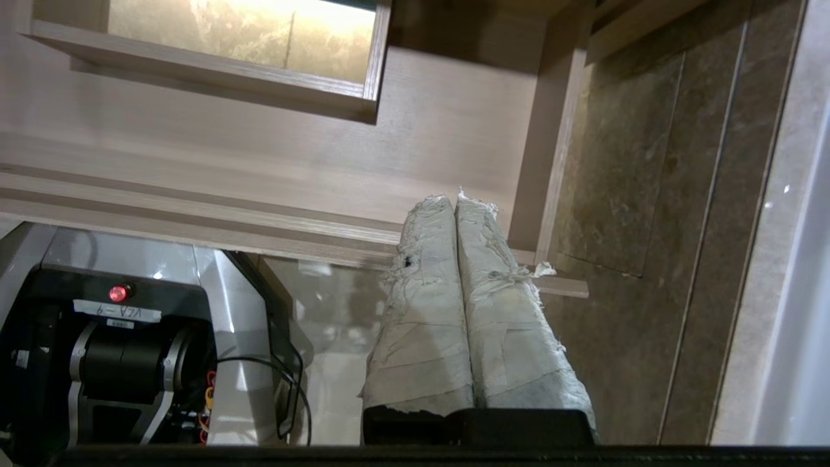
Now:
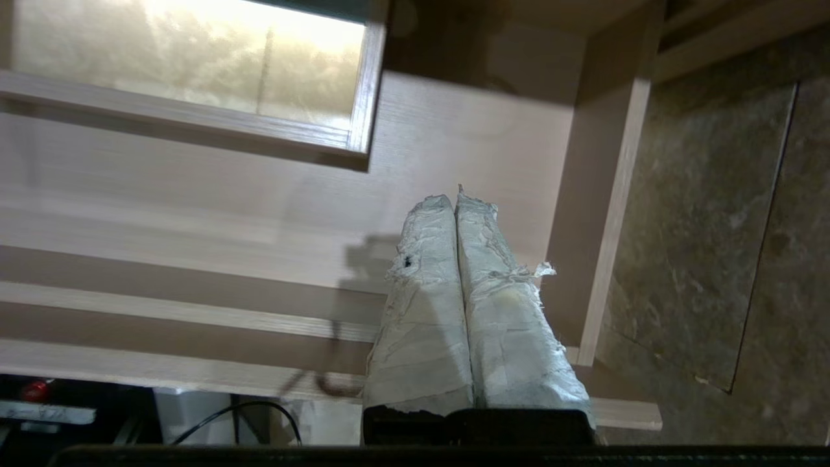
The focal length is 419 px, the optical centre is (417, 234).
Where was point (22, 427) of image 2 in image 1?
[107, 322]
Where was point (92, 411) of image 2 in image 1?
[158, 313]
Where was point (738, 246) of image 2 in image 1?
[650, 172]
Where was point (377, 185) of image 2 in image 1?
[382, 135]
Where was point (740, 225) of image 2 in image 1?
[651, 156]
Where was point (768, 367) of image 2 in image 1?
[663, 251]
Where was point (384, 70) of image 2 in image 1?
[389, 44]
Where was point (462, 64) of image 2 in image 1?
[448, 41]
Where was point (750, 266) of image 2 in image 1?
[656, 184]
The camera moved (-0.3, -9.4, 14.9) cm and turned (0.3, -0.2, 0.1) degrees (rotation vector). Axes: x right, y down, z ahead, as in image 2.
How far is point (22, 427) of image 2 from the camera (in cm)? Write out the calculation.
Same point in image 1: (107, 322)
Lens distortion: small
Corrected for the turn = (107, 322) rotated by (-0.3, 0.2, -0.1) degrees = (109, 325)
Disparity in y = 325 - 427 = -102 px
Pixels from centre = 325 - 234 = 91 px
Depth = (focal length × move down - pixels from centre × move ahead) / disparity = (419 × (-9.4) - 91 × 14.9) / (-102) = (-3938.6 - 1355.9) / (-102) = -5294.5 / (-102) = 51.9 cm
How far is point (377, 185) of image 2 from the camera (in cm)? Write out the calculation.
Same point in image 1: (382, 135)
Lens distortion: small
Corrected for the turn = (382, 135) rotated by (-0.3, 0.2, -0.1) degrees = (383, 137)
Disparity in y = 137 - 185 = -48 px
Pixels from centre = 137 - 234 = -97 px
Depth = (focal length × move down - pixels from centre × move ahead) / disparity = (419 × (-9.4) - (-97) × 14.9) / (-48) = (-3938.6 - (-1445.3)) / (-48) = -2493.3 / (-48) = 51.9 cm
